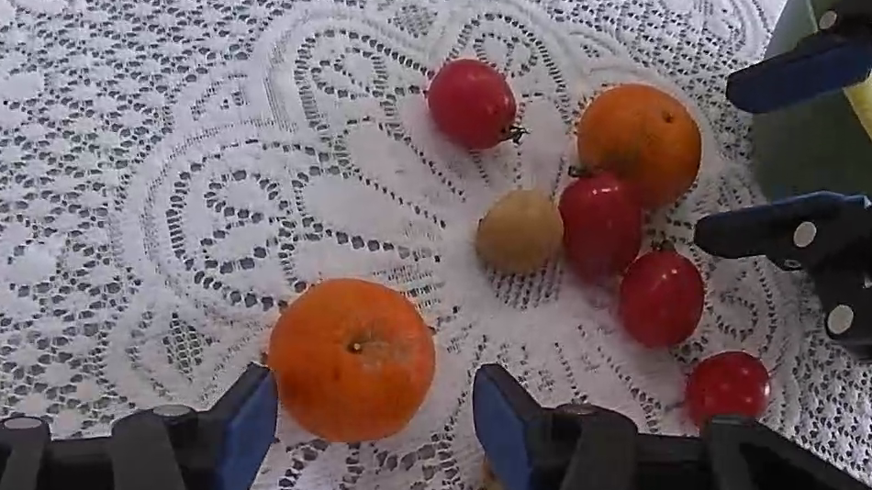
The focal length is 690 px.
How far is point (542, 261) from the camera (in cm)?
21.6
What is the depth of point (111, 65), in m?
0.233
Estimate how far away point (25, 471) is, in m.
0.078
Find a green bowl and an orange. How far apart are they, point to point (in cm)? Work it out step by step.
Green bowl: pixel (811, 146), depth ≈ 21.3 cm
Orange: pixel (352, 352), depth ≈ 16.3 cm
Offset across the image ≈ 17.5 cm
Depth offset = 21.3 - 16.3 = 5.0 cm
Total distance = sqrt(offset across the image^2 + depth offset^2) = sqrt(17.5^2 + 5.0^2) = 18.2 cm
